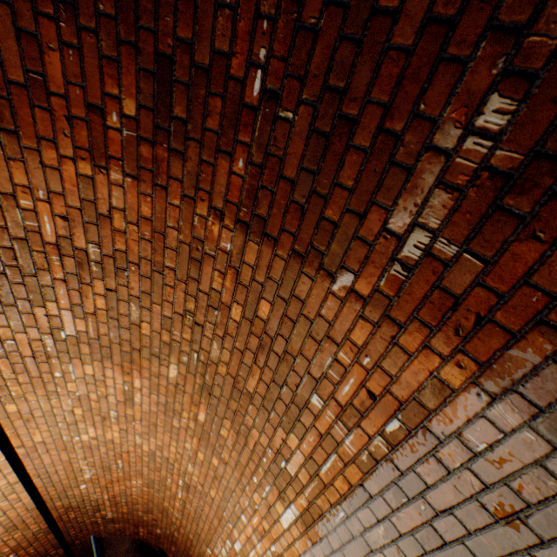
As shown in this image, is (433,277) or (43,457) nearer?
(433,277)

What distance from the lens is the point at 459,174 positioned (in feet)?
2.94

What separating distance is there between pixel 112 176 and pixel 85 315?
4.22 ft

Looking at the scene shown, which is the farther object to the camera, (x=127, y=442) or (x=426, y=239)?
(x=127, y=442)

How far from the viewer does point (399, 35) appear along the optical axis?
91 centimetres

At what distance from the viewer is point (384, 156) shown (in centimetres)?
104

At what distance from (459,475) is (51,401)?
365cm

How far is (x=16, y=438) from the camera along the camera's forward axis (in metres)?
3.13

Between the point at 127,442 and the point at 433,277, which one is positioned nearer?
the point at 433,277

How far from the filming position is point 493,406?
3.17 ft

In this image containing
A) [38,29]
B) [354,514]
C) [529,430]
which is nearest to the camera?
[529,430]

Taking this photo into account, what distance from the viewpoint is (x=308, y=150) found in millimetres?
1223

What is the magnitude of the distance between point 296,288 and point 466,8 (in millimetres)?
1179

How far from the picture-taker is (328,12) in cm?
100

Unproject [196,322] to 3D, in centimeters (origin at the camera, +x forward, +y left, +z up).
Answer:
(212, 63, -33)

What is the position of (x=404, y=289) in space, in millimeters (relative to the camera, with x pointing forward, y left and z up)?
(1113, -503, -43)

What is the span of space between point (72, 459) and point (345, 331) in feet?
14.6

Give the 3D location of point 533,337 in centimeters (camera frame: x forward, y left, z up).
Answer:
(85, -78, -18)

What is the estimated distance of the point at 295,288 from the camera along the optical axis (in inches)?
59.8

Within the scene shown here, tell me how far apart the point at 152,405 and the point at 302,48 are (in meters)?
3.26

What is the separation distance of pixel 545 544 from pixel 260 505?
222 cm

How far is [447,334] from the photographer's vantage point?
40.4 inches

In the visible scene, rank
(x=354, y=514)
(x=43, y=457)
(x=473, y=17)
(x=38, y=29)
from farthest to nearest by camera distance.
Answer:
(x=43, y=457)
(x=354, y=514)
(x=38, y=29)
(x=473, y=17)
